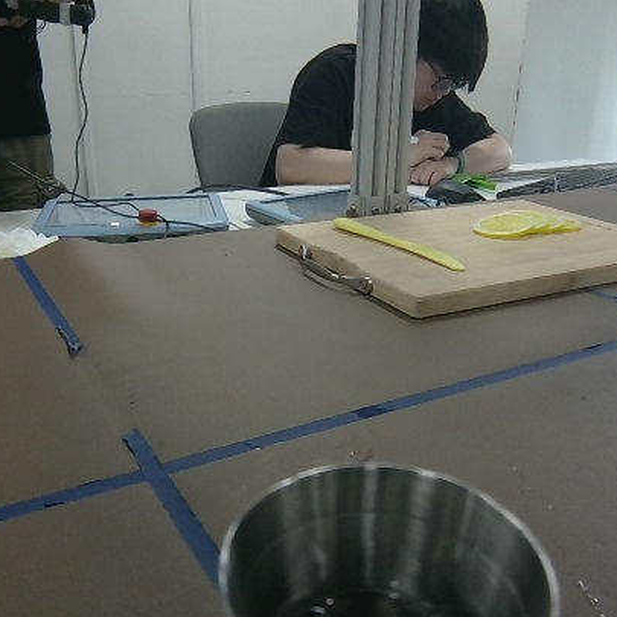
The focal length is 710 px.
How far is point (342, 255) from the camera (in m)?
0.61
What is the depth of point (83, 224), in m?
1.09
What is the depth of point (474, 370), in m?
0.44
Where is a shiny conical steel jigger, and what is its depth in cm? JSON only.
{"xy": [367, 572], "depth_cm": 25.8}
